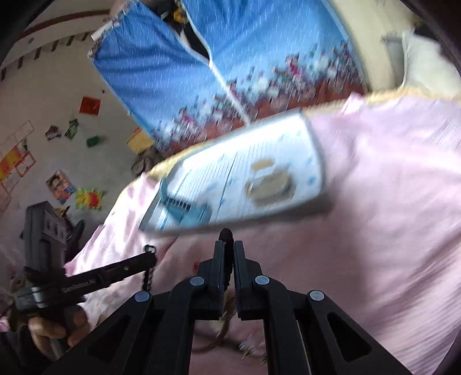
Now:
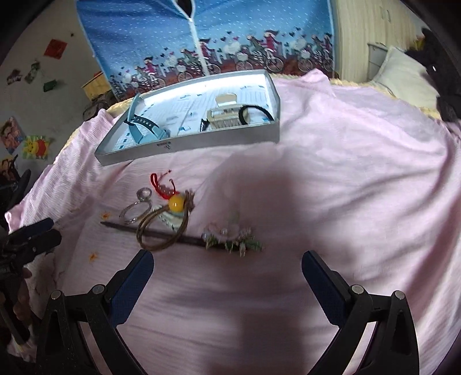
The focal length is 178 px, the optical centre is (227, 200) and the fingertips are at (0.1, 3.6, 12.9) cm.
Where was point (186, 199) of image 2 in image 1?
[229, 303]
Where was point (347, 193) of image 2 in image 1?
[406, 278]
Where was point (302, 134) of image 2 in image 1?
[355, 197]
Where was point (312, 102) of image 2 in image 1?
[359, 148]
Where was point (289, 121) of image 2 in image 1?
[337, 177]
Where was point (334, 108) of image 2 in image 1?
[383, 149]
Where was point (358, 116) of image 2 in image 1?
[409, 151]
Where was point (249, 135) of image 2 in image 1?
[295, 214]
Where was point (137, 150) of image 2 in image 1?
[179, 232]
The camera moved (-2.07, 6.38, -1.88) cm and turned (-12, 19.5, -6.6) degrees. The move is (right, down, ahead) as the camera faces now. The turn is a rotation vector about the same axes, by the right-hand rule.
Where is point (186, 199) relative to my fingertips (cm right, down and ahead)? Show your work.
Same point in image 1: (229, 303)
Lens distortion: too large to triangulate
Estimated depth: about 17.9 cm
Right of the camera = (x - centre x) * depth / focal length = (186 - 227) * 17.9 / 178 = -4.1 cm
Down from the camera = (y - centre y) * depth / focal length = (199 - 200) * 17.9 / 178 = -0.1 cm
From the fingertips = (right, down, depth) - fingertips = (-4.1, -0.1, 17.9) - (0.1, 3.6, 12.9) = (-4.2, -3.7, 5.0) cm
Between the fingers? no
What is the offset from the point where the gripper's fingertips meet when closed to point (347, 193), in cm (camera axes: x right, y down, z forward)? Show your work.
Same point in image 1: (406, 278)
Lens distortion: too large to triangulate
Estimated depth: about 15.2 cm
Right of the camera: about 12.3 cm
Down from the camera: about -0.8 cm
From the fingertips = (right, down, depth) - fingertips = (12.3, -0.8, 15.2) - (0.1, 3.6, 12.9) = (12.2, -4.4, 2.3) cm
Between the fingers? no
